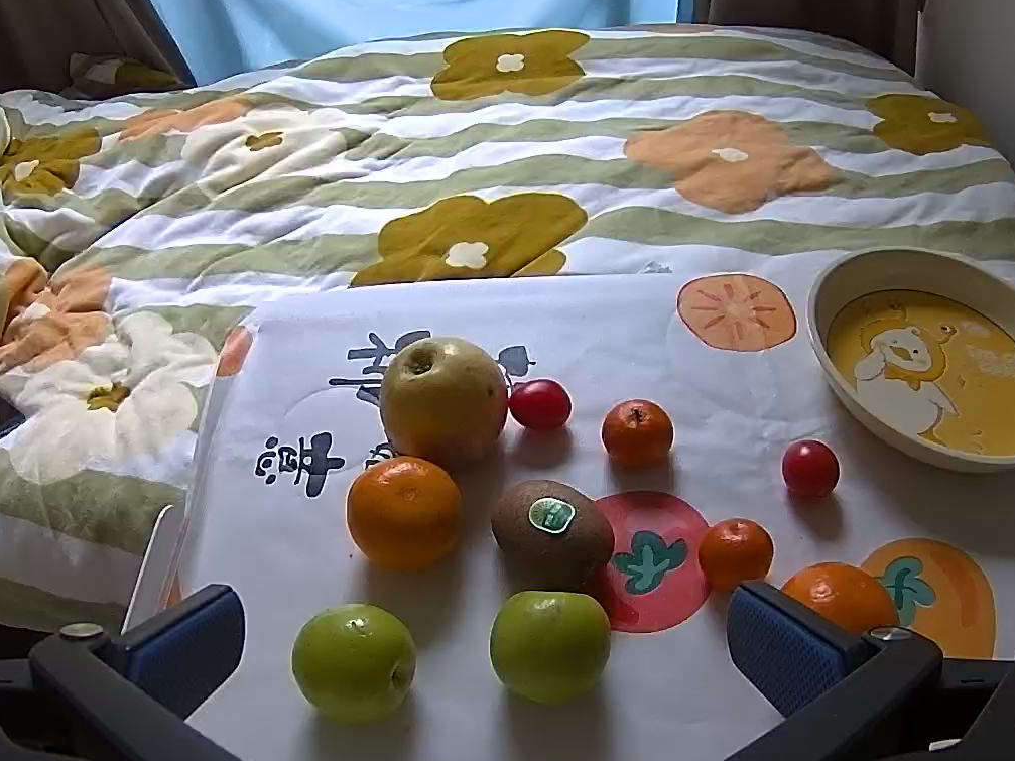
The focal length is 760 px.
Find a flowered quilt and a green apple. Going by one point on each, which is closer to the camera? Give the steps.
Flowered quilt: pixel (75, 255), depth ≈ 100.9 cm
Green apple: pixel (355, 651), depth ≈ 30.8 cm
Comparison: 30.8 < 100.9
Closer to the camera: green apple
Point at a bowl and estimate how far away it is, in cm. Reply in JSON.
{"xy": [942, 360], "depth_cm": 43.9}
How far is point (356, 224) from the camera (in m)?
0.962
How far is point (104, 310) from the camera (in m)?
0.919
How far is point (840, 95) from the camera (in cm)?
109.5
